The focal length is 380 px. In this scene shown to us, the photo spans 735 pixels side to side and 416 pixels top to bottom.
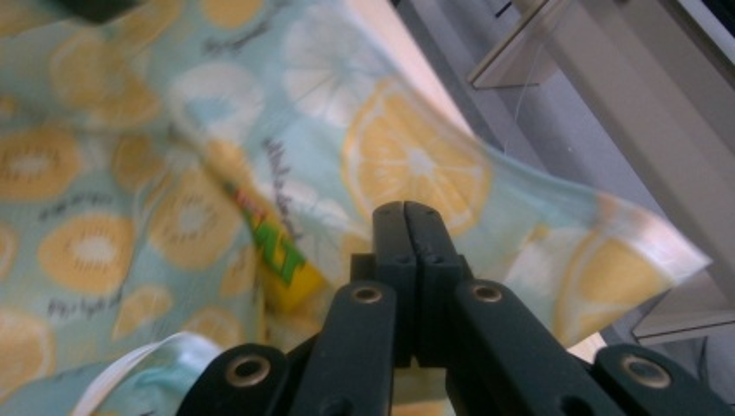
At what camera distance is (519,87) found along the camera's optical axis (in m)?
1.86

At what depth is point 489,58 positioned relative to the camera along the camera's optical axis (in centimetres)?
159.8

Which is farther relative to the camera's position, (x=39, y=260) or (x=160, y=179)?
(x=160, y=179)

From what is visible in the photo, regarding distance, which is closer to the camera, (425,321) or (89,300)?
(425,321)

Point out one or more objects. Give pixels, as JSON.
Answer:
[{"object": "yellow-green packet", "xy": [283, 255]}]

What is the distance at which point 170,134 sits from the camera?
0.22 m

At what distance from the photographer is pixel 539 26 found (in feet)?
4.85

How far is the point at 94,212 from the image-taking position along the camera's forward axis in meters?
0.20

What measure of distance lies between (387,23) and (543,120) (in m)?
1.67

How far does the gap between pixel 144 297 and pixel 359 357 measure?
0.18 meters

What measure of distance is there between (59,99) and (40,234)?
7.8cm

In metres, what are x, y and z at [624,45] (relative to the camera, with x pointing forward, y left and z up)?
(1.311, -0.906, 0.568)

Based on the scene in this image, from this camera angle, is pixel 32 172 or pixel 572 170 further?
pixel 572 170

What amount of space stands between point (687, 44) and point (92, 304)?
160.1 cm

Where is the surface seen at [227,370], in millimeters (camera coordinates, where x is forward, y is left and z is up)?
(56, 21, -24)

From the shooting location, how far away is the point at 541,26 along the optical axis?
1.48 meters

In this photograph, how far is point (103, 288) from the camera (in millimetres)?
188

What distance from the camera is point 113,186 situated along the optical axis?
209mm
